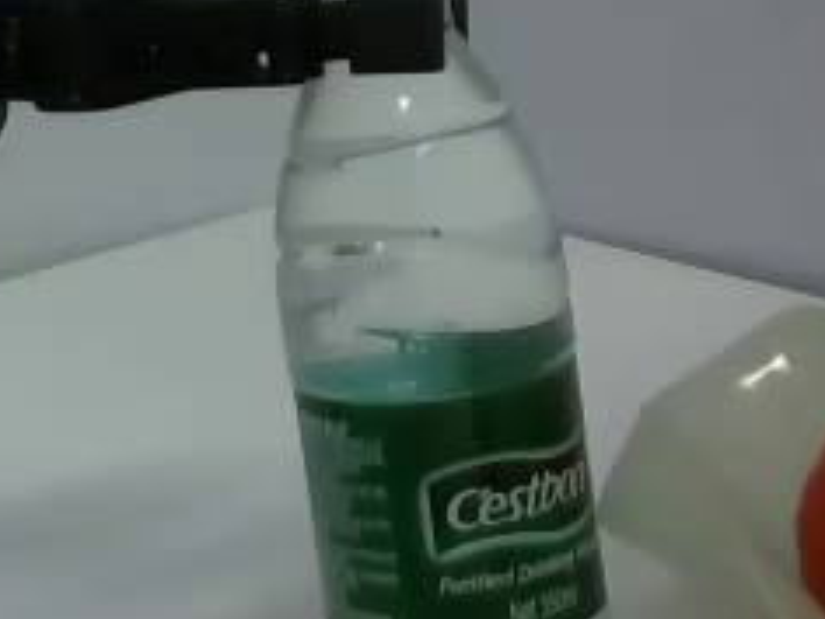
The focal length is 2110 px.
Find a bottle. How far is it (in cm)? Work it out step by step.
Location: (417, 281)
Edges: (303, 433), (577, 398)
Span in pixels = √((577 - 303)² + (433 - 398)²) = 276 px
Physical span ≈ 5.4 cm
Depth = focal length × physical span / span in pixels = 2110 × 5.4 / 276 = 41.3 cm
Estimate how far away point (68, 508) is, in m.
0.638
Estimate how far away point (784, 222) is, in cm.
72.5
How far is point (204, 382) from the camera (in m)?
0.732
